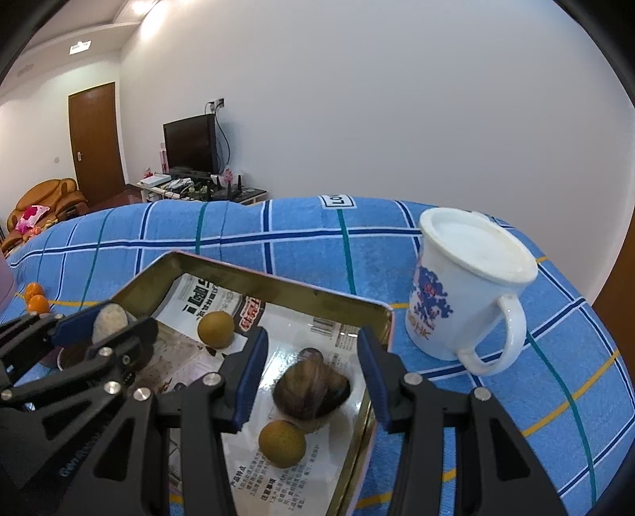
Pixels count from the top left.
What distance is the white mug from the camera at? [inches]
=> About 4.8 in
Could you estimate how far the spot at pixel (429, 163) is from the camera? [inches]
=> About 34.9 in
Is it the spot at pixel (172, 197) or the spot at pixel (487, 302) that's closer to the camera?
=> The spot at pixel (487, 302)
